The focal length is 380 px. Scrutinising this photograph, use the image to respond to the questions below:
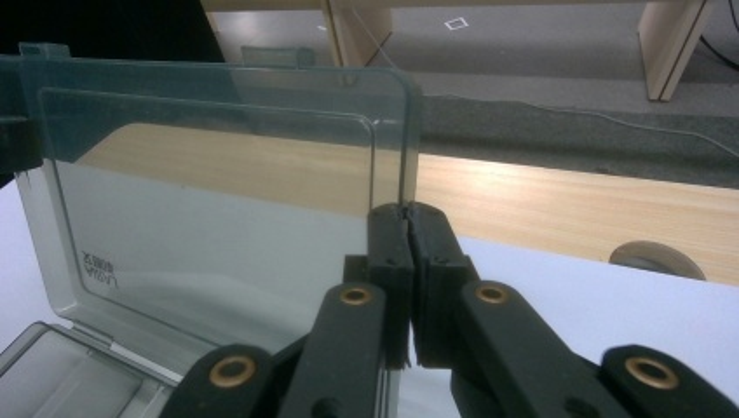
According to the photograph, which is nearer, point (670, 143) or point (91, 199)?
point (91, 199)

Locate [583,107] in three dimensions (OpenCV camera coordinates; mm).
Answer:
(769, -367, 1356)

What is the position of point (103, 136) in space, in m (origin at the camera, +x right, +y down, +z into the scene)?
(-0.123, -0.033, 0.174)

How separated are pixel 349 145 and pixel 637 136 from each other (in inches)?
55.46

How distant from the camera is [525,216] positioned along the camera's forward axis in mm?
269

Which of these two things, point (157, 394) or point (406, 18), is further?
point (406, 18)

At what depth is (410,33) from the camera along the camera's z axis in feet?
6.462

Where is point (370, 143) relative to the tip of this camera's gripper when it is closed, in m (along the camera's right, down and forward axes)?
(-0.008, -0.028, 0.010)

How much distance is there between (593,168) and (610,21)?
104.2cm

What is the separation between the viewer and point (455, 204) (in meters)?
0.288

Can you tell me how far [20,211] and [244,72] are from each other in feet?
1.089

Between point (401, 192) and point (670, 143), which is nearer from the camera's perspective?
point (401, 192)

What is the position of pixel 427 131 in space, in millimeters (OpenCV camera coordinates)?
(217, -286, 1401)

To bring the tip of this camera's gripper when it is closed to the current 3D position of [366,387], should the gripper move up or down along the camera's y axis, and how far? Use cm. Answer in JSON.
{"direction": "down", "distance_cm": 1.7}

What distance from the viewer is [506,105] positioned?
1433 mm

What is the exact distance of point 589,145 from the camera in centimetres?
122.5

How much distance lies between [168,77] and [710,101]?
167.7 centimetres

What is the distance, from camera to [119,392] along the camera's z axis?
19.4cm

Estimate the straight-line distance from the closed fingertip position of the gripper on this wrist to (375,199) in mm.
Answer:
22

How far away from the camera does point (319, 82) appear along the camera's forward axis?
122mm

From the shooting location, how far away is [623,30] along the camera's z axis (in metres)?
1.671

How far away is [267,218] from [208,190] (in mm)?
31

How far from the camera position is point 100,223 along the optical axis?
192 millimetres

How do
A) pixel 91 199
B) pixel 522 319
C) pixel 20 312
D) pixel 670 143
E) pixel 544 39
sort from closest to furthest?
pixel 522 319 < pixel 91 199 < pixel 20 312 < pixel 670 143 < pixel 544 39

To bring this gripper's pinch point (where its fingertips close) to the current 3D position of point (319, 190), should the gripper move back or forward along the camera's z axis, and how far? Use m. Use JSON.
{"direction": "forward", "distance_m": 0.032}

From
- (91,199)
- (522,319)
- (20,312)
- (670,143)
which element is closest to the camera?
(522,319)

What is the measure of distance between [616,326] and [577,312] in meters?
0.018
